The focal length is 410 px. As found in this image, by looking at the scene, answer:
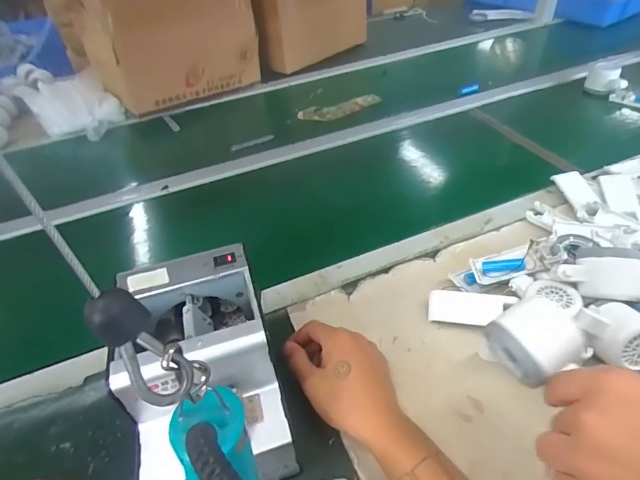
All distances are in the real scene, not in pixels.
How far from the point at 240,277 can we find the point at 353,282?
0.201 metres

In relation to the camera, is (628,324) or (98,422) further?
(98,422)

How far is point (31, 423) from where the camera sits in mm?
424

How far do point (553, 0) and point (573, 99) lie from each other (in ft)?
1.841

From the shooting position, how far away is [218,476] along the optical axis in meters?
0.125

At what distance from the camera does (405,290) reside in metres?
0.530

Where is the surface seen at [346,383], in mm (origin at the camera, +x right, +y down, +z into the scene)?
(25, 133, 384)

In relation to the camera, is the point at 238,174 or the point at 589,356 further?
the point at 238,174

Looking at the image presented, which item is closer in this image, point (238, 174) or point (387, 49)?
point (238, 174)

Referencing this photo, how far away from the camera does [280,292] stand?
546 mm

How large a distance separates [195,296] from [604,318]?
396mm

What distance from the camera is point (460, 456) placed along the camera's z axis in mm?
388

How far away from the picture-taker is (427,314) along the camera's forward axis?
0.507 m

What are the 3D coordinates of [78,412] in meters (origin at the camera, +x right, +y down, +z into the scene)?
(-0.254, 0.181, 0.434)

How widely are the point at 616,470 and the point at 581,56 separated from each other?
1.531m

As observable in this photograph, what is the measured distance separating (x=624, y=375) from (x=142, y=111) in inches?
38.86

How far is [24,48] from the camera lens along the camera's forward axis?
5.097 ft

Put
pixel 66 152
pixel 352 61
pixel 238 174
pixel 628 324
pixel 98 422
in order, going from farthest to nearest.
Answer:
1. pixel 352 61
2. pixel 66 152
3. pixel 238 174
4. pixel 98 422
5. pixel 628 324

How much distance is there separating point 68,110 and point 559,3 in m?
1.471

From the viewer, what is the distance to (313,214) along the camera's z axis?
1053 millimetres

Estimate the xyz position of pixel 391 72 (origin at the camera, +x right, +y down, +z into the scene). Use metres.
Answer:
(0.198, -0.462, 1.115)

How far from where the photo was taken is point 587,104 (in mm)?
924

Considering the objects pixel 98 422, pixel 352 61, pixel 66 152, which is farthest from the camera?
pixel 352 61
